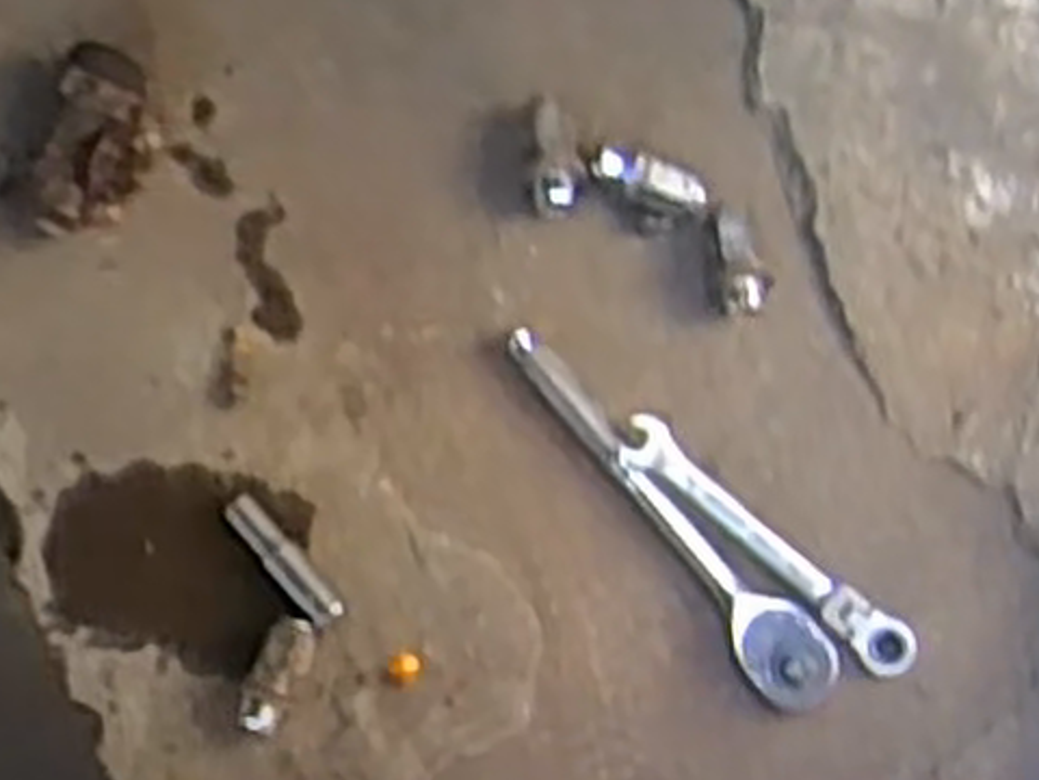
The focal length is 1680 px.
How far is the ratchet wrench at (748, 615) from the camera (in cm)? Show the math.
Opposite edges: (503, 346), (834, 688)
Physical size across the line of sight ≈ 19.8 cm
Size in the image = √((834 - 503)² + (688 - 346)²) = 476 px
Depth = focal length × physical size / size in the image = 1680 × 19.8 / 476 = 69.9 cm
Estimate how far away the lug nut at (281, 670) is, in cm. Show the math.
Opposite edges: (305, 620), (246, 736)
Physical size across the line of sight ≈ 5.4 cm
Size in the image = √((305 - 246)² + (736 - 620)²) = 130 px
Depth = focal length × physical size / size in the image = 1680 × 5.4 / 130 = 69.8 cm
